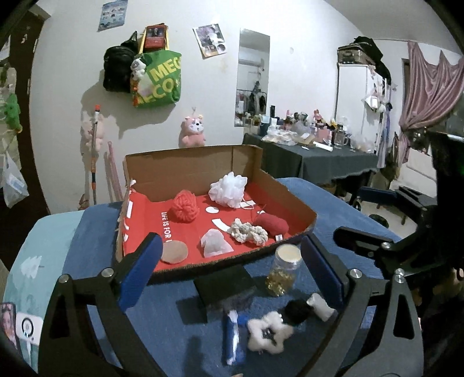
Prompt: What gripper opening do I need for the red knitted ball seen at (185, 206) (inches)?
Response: Best guess: 2.5 inches.

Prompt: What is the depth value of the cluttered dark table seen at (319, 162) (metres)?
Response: Estimated at 0.959 metres.

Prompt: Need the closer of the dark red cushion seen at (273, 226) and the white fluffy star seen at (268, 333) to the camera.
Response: The white fluffy star is nearer the lens.

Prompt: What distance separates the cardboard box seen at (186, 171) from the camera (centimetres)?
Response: 45.1 centimetres from the camera.

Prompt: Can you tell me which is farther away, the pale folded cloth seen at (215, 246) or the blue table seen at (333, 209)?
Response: That's the blue table.

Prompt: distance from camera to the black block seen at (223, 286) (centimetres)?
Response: That's 18.4 centimetres.

